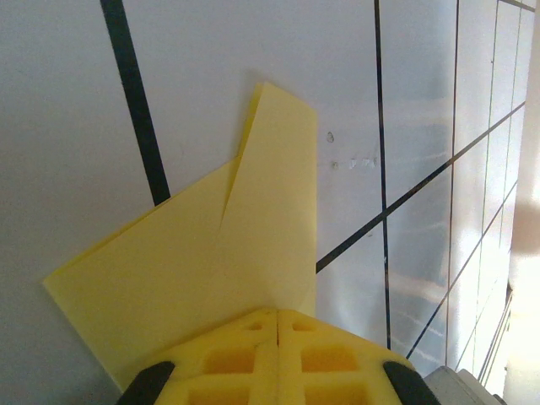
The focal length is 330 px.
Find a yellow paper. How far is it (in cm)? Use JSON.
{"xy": [222, 252], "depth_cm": 8.1}
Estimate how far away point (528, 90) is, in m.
0.416
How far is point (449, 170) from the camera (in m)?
0.212
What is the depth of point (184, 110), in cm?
7.0
